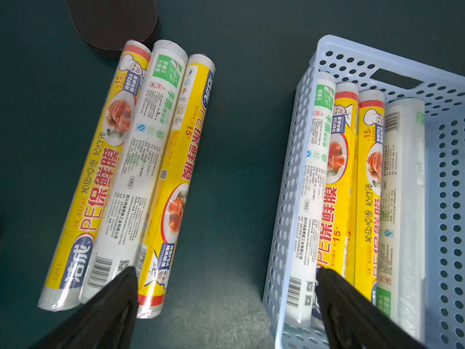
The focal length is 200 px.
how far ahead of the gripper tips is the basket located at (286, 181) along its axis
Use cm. 15.9 cm in the pointing direction.
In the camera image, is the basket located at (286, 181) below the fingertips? No.
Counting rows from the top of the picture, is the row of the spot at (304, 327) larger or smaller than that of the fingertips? The row number is larger for the spot at (304, 327).
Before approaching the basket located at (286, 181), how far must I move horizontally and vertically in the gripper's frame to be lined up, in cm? Go 7.2 cm right and 3.9 cm down.
